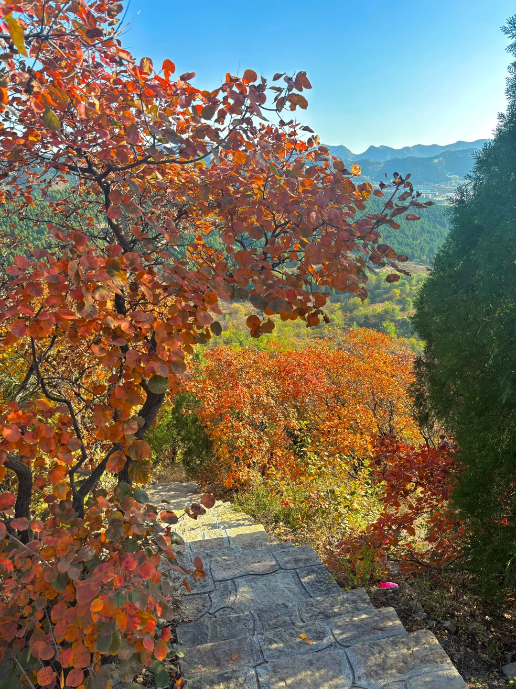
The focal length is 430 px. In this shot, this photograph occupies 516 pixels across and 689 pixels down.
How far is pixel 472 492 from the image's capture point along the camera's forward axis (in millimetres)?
2516

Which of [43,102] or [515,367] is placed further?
[515,367]

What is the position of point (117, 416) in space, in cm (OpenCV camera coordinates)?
(-51, 26, 154)

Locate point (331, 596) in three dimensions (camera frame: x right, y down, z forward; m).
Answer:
(0.40, 1.39, 2.35)

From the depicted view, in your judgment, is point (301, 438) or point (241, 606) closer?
point (241, 606)

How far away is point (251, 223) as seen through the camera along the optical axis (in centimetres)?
174

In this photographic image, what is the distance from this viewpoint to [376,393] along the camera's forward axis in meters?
9.51

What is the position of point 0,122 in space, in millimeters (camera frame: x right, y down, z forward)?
(-1040, -895, 1724)

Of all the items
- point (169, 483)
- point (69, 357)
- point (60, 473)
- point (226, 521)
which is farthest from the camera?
point (169, 483)

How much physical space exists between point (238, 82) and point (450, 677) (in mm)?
2351

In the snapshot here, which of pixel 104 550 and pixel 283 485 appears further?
pixel 283 485

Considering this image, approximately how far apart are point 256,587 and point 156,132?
2.52 meters

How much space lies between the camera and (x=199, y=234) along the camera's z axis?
266 centimetres

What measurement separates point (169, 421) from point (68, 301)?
612 centimetres

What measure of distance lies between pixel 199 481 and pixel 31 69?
6451 millimetres

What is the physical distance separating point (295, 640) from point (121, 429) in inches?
55.4

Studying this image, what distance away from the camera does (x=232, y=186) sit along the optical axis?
177 cm

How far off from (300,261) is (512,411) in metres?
1.68

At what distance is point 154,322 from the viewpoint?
1.40 metres

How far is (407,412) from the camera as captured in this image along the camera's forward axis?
909cm

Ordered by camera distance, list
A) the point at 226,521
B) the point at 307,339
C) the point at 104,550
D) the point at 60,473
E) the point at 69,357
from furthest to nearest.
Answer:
the point at 307,339 → the point at 226,521 → the point at 69,357 → the point at 104,550 → the point at 60,473

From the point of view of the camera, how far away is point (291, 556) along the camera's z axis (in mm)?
2938

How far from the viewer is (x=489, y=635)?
2.27 m
